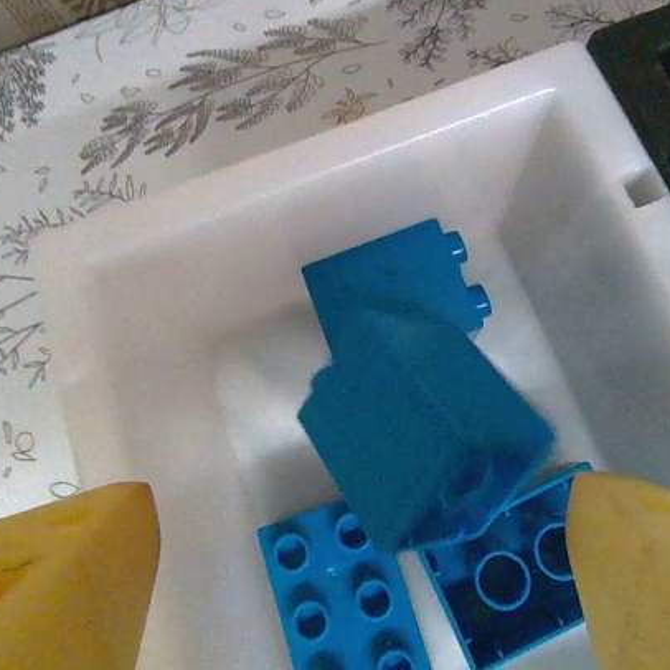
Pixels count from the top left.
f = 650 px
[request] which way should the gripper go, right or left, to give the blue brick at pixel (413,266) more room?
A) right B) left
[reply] B
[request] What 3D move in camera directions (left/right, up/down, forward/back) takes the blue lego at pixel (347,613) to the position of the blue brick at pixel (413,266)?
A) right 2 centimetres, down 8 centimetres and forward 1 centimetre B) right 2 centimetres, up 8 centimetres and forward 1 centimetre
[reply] B
